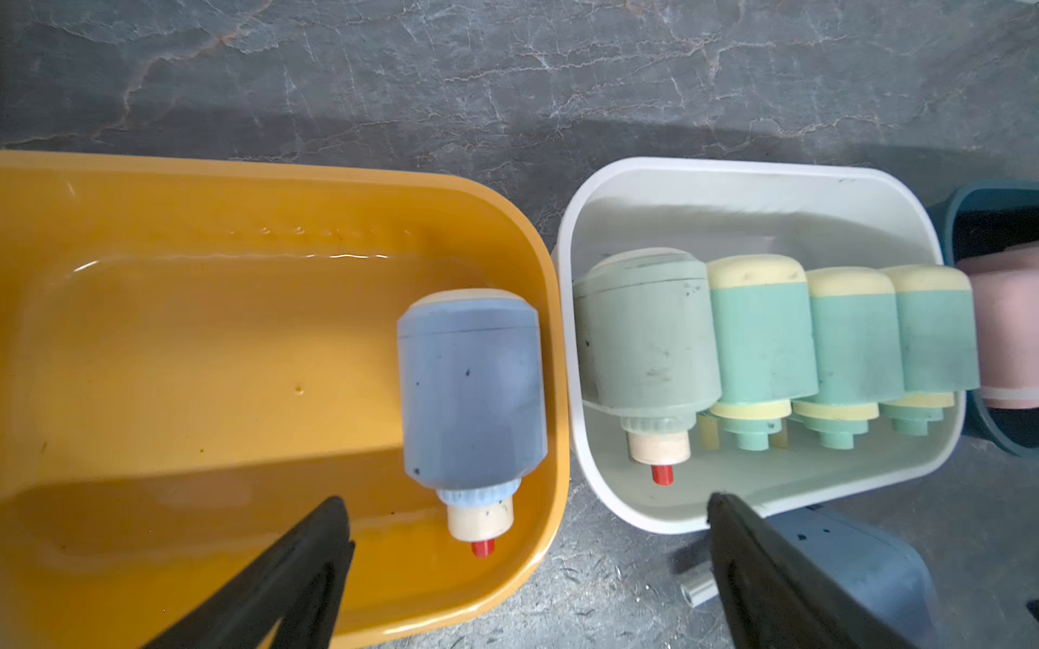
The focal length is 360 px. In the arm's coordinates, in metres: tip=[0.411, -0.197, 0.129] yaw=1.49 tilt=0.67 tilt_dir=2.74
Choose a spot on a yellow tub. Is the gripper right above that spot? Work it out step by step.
Yellow tub: pixel (169, 185)
Where the gripper would land: (504, 489)
Error right in the picture ≈ -0.122 m
Error up in the picture ≈ 0.101 m
Picture right, in the arm's axes = (cos(yaw), sin(yaw)) = (cos(1.49), sin(1.49)) = (0.081, 0.997)
Picture up, in the arm's axes = (-sin(yaw), cos(yaw)) = (-0.997, 0.081)
Move = error right * picture right + error up * picture up = -0.122 * (0.081, 0.997) + 0.101 * (-0.997, 0.081) = (-0.111, -0.113) m
Goal = tip + move = (0.411, -0.197) + (-0.111, -0.113) = (0.300, -0.310) m
Length of the move = sqrt((-0.111)^2 + (-0.113)^2) = 0.158 m
Lined up (within 0.02 m)? 0.158 >= 0.02, so no
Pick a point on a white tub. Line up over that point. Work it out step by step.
White tub: pixel (731, 174)
Where the gripper would land: (504, 489)
Error right in the picture ≈ 0.127 m
Error up in the picture ≈ 0.134 m
Picture right, in the arm's axes = (cos(yaw), sin(yaw)) = (cos(1.49), sin(1.49)) = (0.081, 0.997)
Picture up, in the arm's axes = (-sin(yaw), cos(yaw)) = (-0.997, 0.081)
Move = error right * picture right + error up * picture up = 0.127 * (0.081, 0.997) + 0.134 * (-0.997, 0.081) = (-0.123, 0.137) m
Goal = tip + move = (0.411, -0.197) + (-0.123, 0.137) = (0.288, -0.060) m
Length of the move = sqrt((-0.123)^2 + 0.137^2) = 0.184 m
Already lined up (within 0.02 m)? 0.184 >= 0.02, so no
